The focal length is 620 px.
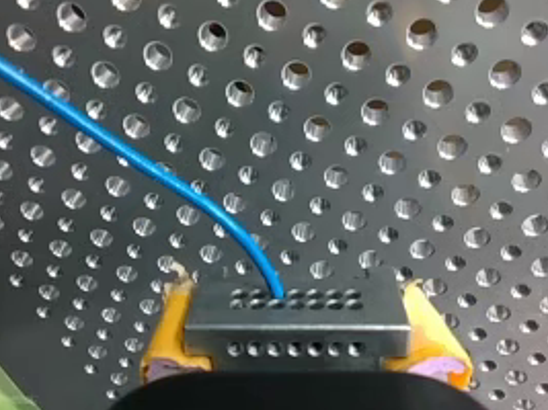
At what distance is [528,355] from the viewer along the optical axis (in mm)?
256

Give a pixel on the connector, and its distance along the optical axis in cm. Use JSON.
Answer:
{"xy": [296, 320], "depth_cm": 11.1}

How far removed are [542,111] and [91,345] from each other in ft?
0.716

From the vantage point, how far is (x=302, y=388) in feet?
0.275

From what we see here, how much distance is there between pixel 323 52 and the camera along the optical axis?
0.192m

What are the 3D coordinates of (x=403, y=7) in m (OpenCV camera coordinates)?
(0.038, -0.057, 0.181)

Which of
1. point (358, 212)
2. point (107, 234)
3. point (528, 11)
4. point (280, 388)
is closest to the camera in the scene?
point (280, 388)

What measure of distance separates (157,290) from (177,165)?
6.6 cm

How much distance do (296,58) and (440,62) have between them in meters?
0.044

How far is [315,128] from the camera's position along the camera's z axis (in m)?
0.212

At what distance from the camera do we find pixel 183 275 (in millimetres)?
256

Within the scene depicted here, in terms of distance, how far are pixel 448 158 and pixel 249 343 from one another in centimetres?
12.1

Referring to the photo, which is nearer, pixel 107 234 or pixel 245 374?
pixel 245 374

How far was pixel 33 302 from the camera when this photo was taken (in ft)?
0.914

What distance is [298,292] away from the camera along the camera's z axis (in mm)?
120

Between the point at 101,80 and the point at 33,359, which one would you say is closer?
the point at 101,80

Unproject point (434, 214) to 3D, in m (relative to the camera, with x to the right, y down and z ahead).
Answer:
(0.058, 0.003, 0.222)

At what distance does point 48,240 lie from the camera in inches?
10.05
